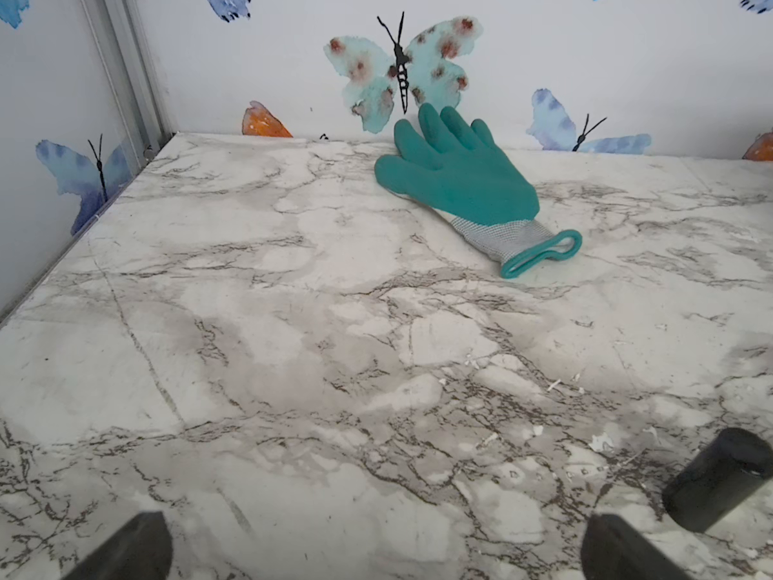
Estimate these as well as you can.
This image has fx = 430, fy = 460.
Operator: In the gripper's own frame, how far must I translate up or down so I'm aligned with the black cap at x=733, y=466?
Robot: Down by 0.036 m
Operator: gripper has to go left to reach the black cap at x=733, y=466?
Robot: No
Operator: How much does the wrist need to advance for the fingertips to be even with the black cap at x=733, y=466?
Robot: Approximately 0.049 m
